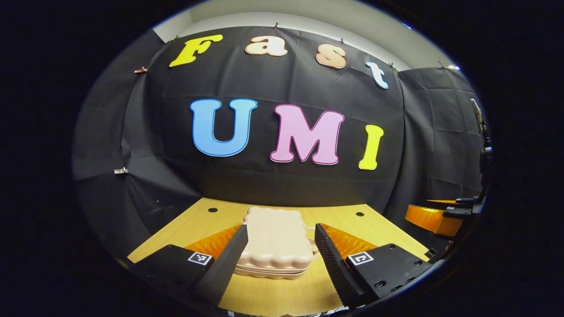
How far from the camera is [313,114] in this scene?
2.130 ft

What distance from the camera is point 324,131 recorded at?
674 mm

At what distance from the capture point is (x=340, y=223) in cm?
64.5

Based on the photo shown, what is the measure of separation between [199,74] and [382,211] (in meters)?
1.64

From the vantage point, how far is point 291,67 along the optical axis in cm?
57.4

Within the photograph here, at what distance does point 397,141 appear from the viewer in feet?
2.38

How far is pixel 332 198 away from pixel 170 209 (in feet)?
3.12

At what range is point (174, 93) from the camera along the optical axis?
52.1 cm

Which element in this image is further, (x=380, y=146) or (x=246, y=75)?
(x=380, y=146)

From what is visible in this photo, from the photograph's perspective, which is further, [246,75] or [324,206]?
[324,206]

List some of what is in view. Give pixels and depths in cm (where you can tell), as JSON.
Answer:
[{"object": "black cloth wall", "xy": [287, 184], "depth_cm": 73.9}, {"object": "wooden table", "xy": [184, 226], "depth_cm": 45.8}, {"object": "small pale pink suitcase", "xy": [276, 241]}]

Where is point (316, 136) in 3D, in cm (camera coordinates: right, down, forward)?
(17.1, -13.7, 67.6)

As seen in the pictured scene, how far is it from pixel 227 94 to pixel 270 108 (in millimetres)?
231

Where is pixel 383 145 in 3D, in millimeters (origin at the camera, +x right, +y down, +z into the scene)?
(643, -114, 722)

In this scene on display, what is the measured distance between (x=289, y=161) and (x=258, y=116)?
29.2cm

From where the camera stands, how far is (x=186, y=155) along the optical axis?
63.0cm

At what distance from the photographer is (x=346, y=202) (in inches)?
31.83
